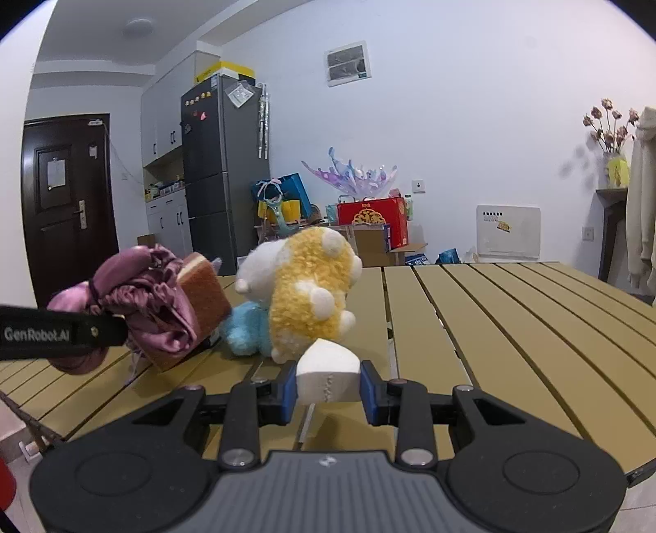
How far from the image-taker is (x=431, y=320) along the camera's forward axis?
1.087 feet

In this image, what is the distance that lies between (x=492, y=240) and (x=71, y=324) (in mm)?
2081

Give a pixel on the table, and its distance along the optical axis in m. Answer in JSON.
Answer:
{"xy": [512, 328], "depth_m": 0.280}

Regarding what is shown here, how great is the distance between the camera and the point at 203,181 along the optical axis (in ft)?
7.004

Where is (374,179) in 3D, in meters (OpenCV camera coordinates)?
(0.296, -0.771, 1.896)

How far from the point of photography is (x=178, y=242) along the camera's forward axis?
2911 mm

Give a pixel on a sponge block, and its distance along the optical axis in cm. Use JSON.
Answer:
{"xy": [204, 295], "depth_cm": 26.3}

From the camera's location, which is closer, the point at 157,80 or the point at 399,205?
the point at 399,205

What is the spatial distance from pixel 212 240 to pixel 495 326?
230.4cm

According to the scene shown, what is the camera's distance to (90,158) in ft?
7.700

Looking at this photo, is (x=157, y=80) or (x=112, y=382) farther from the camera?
(x=157, y=80)

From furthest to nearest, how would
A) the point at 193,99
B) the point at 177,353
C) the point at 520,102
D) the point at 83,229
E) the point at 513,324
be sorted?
the point at 83,229, the point at 193,99, the point at 520,102, the point at 513,324, the point at 177,353

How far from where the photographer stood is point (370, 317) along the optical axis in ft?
1.169

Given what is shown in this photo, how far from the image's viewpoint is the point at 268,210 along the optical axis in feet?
6.821

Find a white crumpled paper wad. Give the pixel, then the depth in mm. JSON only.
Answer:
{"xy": [328, 373], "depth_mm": 134}

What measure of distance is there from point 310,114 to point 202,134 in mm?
879

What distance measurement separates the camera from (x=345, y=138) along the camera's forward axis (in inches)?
81.49

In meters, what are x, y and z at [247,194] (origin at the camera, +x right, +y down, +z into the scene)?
(-0.641, -0.794, 2.244)

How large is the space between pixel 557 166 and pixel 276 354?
2.102m

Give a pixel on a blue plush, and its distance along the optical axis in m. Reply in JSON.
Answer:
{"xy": [245, 328], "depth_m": 0.278}

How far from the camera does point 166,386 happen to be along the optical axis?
0.763 feet
